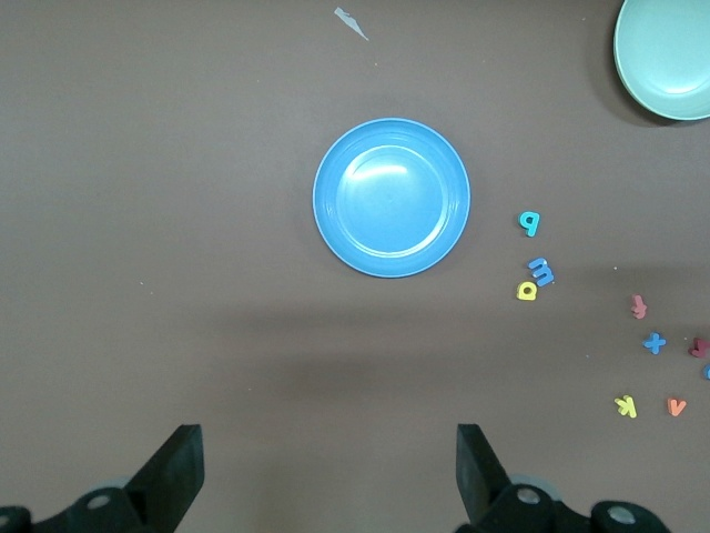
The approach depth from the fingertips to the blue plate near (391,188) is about forty centimetres.
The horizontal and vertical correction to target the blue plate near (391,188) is five centimetres right and thirteen centimetres up.
